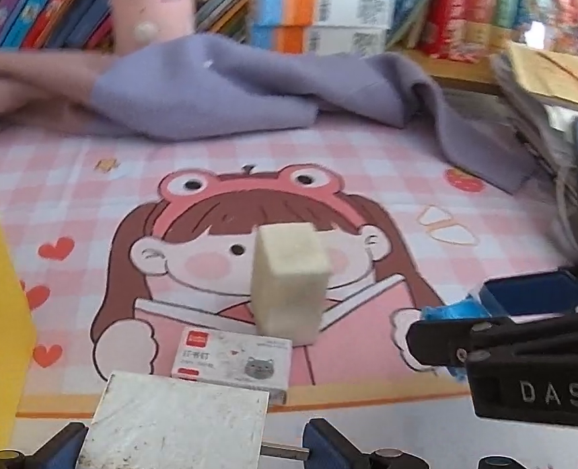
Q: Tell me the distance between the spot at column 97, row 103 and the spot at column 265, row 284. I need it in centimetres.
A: ~24.8 cm
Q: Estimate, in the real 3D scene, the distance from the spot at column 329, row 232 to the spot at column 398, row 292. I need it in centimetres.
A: ~6.7 cm
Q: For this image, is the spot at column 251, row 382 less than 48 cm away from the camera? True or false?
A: true
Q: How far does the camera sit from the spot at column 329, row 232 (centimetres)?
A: ~33.9 cm
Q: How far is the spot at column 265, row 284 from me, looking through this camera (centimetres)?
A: ~23.5 cm
